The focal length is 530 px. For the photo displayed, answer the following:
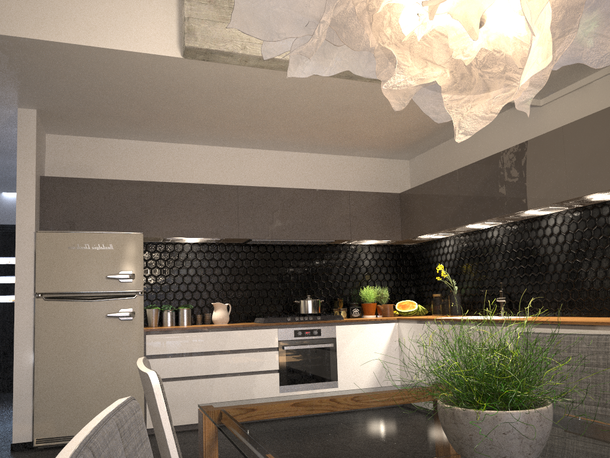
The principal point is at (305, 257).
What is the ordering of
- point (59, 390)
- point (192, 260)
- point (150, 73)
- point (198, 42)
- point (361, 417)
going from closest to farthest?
point (361, 417)
point (198, 42)
point (150, 73)
point (59, 390)
point (192, 260)

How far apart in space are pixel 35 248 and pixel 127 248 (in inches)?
28.3

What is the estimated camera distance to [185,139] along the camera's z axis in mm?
5240

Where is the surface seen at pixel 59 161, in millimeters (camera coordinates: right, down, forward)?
(-2314, -910, 4967)

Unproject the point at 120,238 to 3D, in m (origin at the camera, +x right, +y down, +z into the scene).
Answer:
(-1.55, -0.17, 4.41)

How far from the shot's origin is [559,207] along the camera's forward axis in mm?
3945

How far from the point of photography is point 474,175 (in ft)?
15.1

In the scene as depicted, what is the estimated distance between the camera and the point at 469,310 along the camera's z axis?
5.20 meters

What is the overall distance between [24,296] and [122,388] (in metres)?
1.07

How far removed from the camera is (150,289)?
5.13 metres

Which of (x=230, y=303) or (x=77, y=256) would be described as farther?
(x=230, y=303)

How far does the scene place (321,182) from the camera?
5879 mm

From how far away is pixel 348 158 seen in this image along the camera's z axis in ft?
19.8

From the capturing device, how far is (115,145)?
5.16m

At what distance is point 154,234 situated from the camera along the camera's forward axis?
15.9 ft

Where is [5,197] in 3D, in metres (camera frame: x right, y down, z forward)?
(-4.11, -0.83, 7.25)

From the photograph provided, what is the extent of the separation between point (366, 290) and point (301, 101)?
2396 mm

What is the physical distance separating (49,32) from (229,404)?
2.74 m

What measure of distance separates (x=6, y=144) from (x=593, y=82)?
525cm

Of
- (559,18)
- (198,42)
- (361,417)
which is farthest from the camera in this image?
(198,42)

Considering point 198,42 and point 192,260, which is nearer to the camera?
point 198,42

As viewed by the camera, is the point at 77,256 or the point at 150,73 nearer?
the point at 150,73

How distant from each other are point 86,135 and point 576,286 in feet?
14.7
